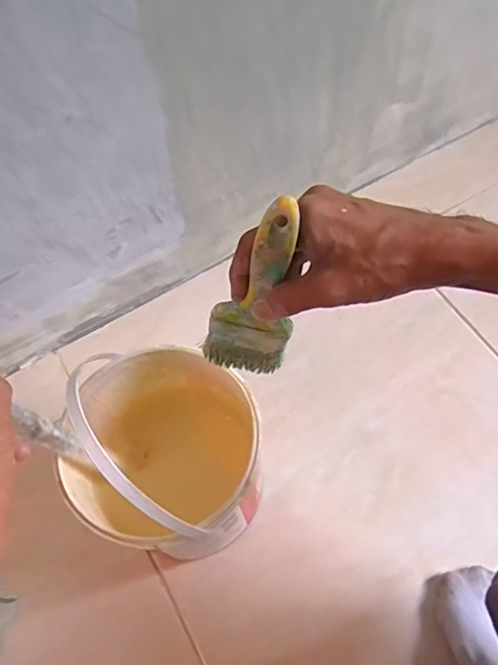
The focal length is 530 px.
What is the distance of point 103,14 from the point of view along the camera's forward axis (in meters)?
0.438

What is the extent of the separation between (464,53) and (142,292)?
1.839ft

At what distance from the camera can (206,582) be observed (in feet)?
1.921

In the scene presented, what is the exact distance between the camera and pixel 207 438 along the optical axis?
1.968 ft

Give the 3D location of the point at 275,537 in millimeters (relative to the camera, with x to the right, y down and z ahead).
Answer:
(30, 232, 598)

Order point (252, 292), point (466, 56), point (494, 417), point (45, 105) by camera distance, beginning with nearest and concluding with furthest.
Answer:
point (252, 292) → point (45, 105) → point (494, 417) → point (466, 56)

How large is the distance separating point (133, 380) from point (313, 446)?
0.244 metres

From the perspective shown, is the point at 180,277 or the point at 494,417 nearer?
the point at 494,417

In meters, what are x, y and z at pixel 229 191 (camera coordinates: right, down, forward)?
(-0.025, -0.184, 0.689)

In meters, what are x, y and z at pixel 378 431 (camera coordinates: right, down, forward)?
(0.163, 0.125, 0.663)

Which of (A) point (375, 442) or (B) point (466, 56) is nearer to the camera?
(A) point (375, 442)

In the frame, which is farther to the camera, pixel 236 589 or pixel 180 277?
pixel 180 277

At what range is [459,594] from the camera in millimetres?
544

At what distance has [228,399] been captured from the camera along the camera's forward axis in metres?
0.598

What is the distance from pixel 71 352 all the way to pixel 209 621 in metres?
0.386

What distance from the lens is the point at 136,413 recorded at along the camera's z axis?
59.1cm

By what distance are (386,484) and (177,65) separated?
511 millimetres

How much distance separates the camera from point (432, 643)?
0.540 meters

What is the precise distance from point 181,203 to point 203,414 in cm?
26.1

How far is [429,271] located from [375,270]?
29 millimetres

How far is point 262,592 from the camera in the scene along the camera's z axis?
577 millimetres

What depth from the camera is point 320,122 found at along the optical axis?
68.3cm

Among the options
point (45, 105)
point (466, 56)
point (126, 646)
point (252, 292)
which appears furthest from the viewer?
point (466, 56)
